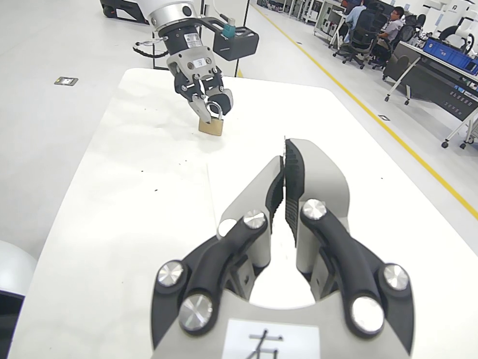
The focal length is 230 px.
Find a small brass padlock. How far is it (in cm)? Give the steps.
Position in the image: (215, 126)
Edges: (209, 134), (215, 102)
Size in pixels = sqrt((215 - 209)**2 + (134 - 102)**2) = 33 px
Actual size ~ 6.3 cm
Depth = focal length * actual size / size in pixels = 230 * 6.3 / 33 = 43.9 cm
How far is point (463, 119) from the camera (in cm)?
243.9
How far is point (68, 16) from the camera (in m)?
2.456
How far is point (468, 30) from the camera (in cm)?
312.6
